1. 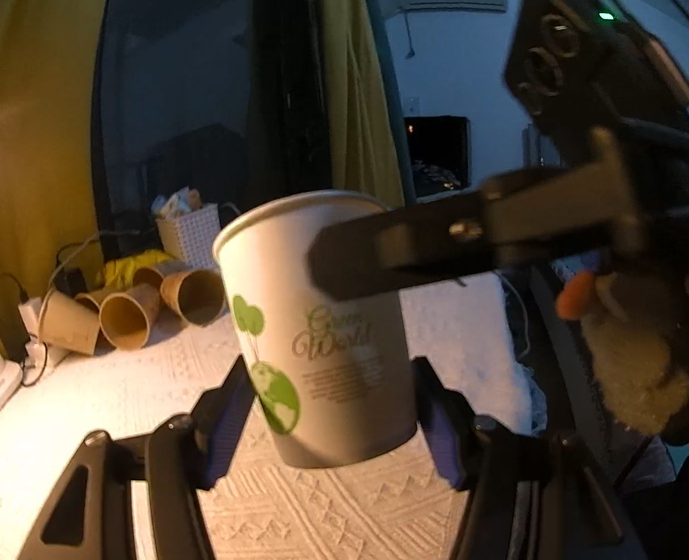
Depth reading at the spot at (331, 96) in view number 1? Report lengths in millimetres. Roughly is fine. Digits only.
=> 1037
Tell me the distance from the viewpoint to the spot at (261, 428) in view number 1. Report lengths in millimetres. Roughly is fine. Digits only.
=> 214
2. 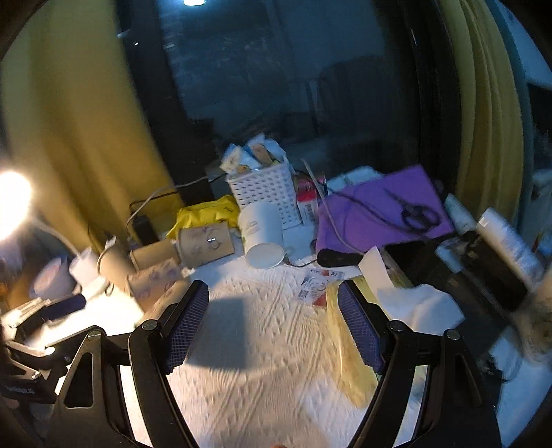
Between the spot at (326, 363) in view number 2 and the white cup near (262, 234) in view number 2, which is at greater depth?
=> white cup near (262, 234) in view number 2
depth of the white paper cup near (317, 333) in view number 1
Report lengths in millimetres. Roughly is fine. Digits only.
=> 89
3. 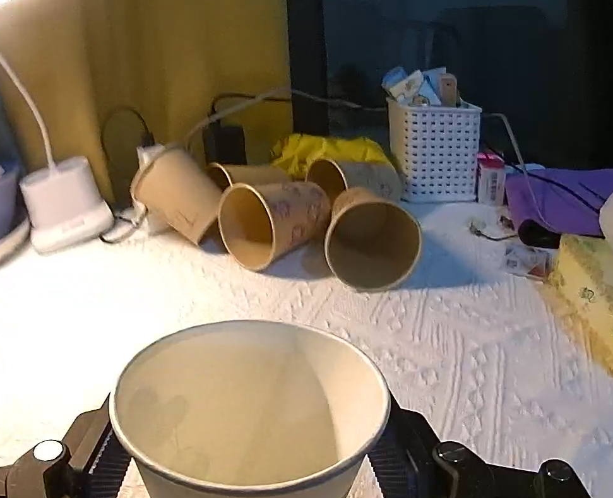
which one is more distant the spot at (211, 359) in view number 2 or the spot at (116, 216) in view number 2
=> spot at (116, 216) in view number 2
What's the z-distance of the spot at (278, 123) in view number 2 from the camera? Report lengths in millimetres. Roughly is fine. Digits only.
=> 529
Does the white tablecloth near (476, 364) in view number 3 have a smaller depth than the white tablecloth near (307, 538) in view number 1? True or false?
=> False.
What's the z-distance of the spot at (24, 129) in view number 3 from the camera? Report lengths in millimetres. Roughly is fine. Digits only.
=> 372
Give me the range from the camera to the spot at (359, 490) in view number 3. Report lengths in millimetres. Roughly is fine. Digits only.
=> 149
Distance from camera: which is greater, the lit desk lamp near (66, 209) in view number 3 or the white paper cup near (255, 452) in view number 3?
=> lit desk lamp
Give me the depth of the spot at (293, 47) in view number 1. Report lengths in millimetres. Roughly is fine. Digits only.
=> 915
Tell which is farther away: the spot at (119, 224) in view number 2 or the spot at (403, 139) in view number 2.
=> spot at (403, 139) in view number 2
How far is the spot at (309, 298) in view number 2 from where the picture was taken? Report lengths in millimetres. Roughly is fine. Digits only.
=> 242
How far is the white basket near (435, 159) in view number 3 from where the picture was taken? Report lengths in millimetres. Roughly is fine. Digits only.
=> 428
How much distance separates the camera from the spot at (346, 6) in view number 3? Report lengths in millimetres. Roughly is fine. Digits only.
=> 547
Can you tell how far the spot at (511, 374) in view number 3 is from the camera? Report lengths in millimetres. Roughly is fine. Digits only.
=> 212
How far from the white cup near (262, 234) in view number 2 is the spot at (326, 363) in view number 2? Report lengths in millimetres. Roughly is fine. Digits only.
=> 181
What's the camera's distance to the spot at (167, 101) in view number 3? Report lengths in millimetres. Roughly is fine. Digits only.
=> 426
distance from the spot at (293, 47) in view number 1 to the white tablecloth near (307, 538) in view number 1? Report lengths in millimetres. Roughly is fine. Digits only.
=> 1314
